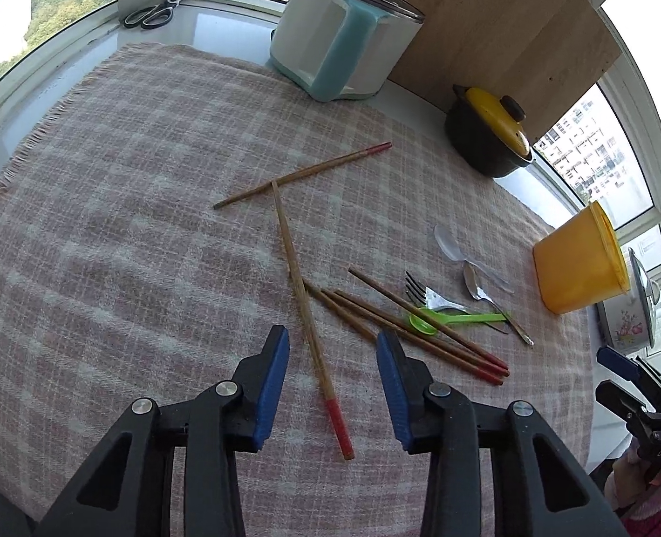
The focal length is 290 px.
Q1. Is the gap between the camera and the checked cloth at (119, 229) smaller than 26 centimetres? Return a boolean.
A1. true

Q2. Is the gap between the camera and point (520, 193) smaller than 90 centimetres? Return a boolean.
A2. true

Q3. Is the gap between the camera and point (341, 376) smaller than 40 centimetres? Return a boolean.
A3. true

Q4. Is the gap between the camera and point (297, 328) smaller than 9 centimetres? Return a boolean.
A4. false

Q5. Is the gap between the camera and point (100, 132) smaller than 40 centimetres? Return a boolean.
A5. true

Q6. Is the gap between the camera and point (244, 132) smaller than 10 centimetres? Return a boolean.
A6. false

